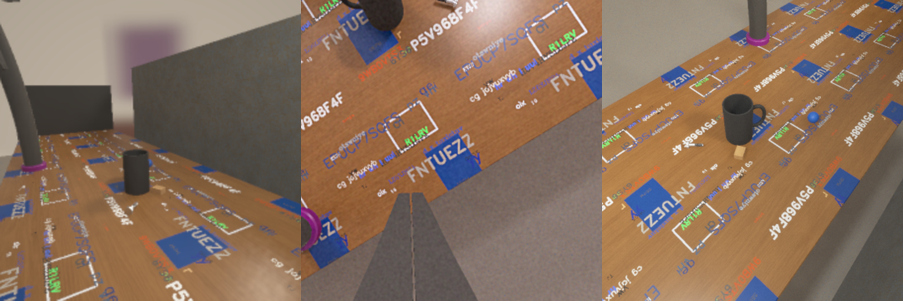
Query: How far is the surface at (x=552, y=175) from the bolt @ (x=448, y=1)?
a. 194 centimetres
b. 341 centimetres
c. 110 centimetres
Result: c
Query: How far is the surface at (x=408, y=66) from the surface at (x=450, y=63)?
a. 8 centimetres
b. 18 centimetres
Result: a
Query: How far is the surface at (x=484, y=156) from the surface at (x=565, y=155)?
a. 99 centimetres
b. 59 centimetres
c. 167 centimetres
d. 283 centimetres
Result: a
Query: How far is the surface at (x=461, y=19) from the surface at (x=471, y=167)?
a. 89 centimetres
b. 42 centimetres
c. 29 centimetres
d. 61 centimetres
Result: c
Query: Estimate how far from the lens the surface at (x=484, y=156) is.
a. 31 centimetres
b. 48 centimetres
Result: b
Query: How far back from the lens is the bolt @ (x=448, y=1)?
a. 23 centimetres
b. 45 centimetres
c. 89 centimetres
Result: b
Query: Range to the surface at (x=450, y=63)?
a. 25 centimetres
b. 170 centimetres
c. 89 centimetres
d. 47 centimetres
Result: d
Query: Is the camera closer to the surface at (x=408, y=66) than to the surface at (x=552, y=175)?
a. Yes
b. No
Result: a
